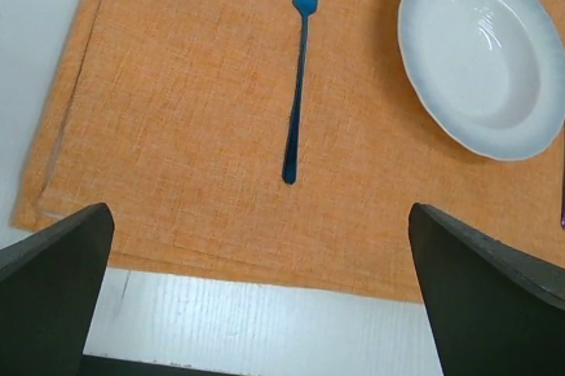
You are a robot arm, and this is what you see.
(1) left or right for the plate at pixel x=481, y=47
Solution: right
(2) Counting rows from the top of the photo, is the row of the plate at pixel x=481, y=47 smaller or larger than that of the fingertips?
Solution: smaller
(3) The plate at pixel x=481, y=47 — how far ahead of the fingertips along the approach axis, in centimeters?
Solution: 32.4
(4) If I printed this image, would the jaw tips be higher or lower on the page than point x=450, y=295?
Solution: higher
